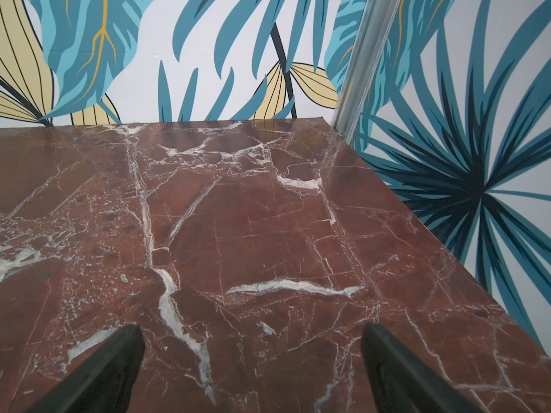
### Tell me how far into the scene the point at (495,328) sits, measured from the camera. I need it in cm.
23.1cm

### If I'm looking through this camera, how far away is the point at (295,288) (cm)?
22.3cm

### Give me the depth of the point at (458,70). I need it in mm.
309mm

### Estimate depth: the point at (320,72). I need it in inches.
17.4in

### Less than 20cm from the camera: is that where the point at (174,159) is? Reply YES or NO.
NO

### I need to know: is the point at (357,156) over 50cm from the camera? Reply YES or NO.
NO

